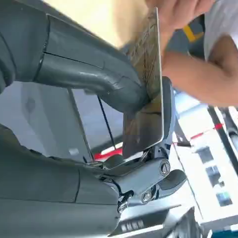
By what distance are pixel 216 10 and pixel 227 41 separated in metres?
0.121

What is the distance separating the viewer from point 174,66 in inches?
21.67

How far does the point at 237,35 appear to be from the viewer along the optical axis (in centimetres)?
58.1

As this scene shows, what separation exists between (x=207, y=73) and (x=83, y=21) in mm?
342

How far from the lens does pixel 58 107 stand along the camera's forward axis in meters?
1.406

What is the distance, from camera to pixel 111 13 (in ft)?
1.586

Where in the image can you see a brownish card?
(154, 128)

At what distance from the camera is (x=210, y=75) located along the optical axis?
0.569 metres

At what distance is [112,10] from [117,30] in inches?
2.67

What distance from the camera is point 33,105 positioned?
1.331 m

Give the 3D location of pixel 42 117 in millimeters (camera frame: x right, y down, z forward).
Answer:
(-437, -7, 1292)

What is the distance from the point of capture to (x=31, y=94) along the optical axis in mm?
1350

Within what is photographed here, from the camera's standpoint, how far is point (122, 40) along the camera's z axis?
582 millimetres

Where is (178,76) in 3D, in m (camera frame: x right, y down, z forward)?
(0.160, -0.113, 0.558)
